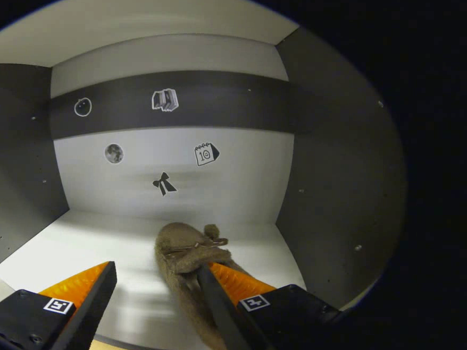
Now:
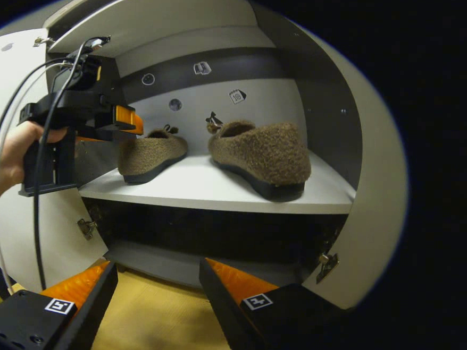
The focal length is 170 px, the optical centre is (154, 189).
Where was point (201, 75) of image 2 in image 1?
[161, 111]
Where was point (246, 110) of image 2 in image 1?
[212, 177]
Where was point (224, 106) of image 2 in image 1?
[183, 166]
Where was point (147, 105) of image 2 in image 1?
[74, 148]
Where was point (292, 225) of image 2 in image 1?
hidden
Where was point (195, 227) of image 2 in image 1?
hidden
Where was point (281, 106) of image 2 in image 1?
[264, 173]
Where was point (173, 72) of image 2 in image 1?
[120, 101]
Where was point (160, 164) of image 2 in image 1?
hidden
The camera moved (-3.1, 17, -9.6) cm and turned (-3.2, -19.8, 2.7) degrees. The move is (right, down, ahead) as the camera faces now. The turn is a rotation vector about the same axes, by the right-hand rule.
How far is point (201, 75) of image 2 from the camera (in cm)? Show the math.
Match in image 1: (161, 111)
Lens distortion: too large to triangulate
Depth by eye ≈ 33.1 cm
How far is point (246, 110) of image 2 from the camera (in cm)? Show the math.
Match in image 1: (212, 177)
Lens distortion: too large to triangulate
Depth by eye ≈ 32.8 cm
